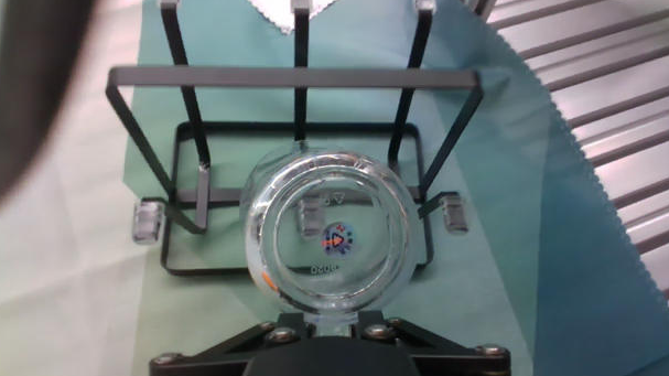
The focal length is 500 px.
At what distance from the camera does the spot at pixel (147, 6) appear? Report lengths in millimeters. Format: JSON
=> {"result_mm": 460}
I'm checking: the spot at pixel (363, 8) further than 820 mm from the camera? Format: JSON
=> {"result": false}
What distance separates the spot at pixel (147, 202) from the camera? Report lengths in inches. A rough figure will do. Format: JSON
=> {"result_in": 10}
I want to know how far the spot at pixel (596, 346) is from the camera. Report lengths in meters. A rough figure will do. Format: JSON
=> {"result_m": 0.37}
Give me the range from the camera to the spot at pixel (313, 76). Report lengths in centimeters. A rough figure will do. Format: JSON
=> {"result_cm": 25}
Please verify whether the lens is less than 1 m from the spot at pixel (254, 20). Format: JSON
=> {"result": true}
